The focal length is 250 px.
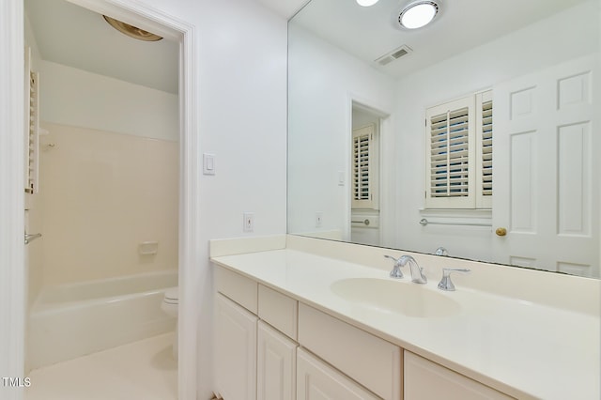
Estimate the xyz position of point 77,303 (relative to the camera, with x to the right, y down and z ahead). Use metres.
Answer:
(-1.72, 0.80, 1.91)

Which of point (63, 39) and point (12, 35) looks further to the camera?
point (63, 39)

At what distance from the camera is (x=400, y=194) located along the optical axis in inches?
47.6

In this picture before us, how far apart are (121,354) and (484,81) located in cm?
273

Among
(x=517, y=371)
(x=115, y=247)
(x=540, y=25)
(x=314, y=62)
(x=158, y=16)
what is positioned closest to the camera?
(x=517, y=371)

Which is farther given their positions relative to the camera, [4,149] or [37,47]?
[37,47]

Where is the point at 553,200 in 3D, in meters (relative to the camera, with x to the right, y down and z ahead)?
(0.81, 0.00, 0.79)

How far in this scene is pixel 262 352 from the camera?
3.32 feet

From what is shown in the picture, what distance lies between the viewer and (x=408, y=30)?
1177mm

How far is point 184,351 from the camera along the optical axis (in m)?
1.31

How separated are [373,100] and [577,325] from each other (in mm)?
1165

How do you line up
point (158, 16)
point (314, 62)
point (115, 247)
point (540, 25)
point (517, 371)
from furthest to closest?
point (115, 247), point (314, 62), point (158, 16), point (540, 25), point (517, 371)

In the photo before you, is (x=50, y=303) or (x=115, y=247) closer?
(x=50, y=303)

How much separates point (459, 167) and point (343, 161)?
64 centimetres

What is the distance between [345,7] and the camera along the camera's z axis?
1.45 metres

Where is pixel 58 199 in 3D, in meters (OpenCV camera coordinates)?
(-2.15, 0.00, 2.20)

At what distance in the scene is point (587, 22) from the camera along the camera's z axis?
2.40 ft

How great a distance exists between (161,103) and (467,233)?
306 cm

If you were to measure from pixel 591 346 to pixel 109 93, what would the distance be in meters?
3.43

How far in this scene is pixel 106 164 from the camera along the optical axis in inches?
95.8

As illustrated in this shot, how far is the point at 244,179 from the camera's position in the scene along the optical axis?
4.99ft

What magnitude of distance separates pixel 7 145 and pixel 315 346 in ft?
4.45

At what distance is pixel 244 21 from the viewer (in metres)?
1.54
